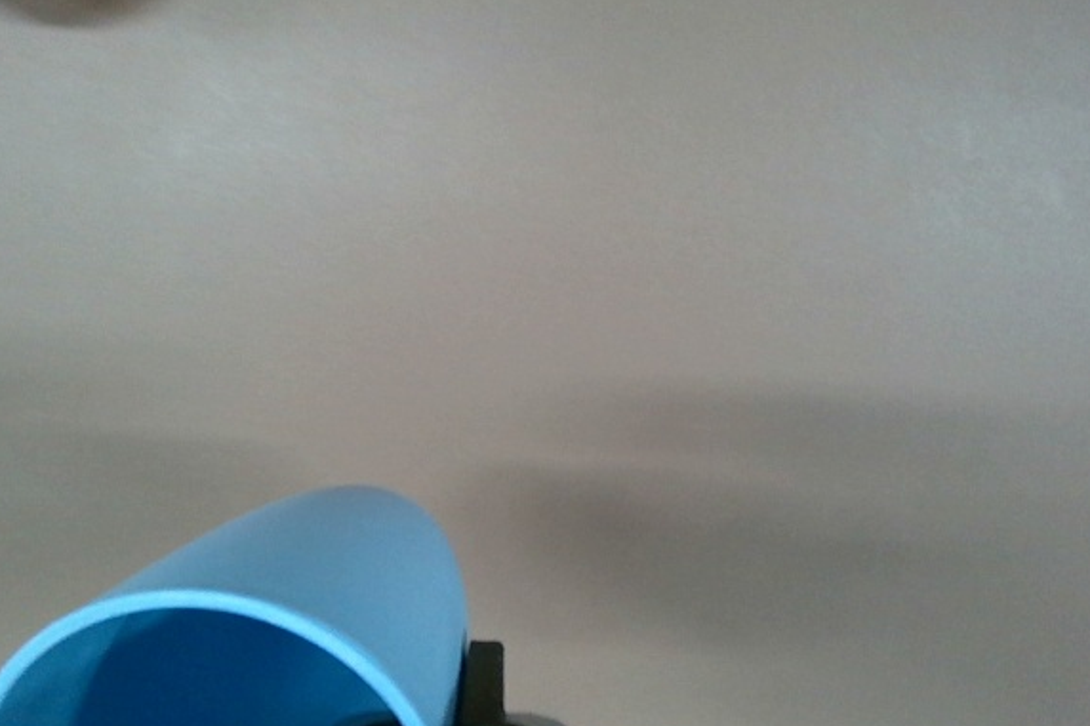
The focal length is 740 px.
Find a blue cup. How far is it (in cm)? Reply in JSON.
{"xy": [307, 616], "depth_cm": 11.5}
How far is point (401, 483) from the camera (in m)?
0.361
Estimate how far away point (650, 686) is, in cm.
38.3
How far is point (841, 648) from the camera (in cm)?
37.5
